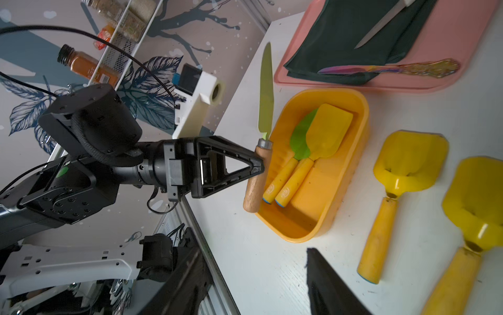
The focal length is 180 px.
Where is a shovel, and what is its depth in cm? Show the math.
Pixel: (407, 166)
Edges: (362, 277), (422, 133)
Size in the image = sqrt((422 - 362)**2 + (277 - 133)**2) = 156 px
True size ~ 20.0 cm
Distance from the camera = focal length * true size / size in the image = 180 * 20.0 / 156 = 23.1 cm
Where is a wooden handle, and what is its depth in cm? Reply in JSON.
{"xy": [372, 259], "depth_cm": 22.1}
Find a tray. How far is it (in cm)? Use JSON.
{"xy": [456, 23], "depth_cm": 26.6}
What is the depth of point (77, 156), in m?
0.19
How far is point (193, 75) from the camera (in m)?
0.20
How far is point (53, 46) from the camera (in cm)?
44.9
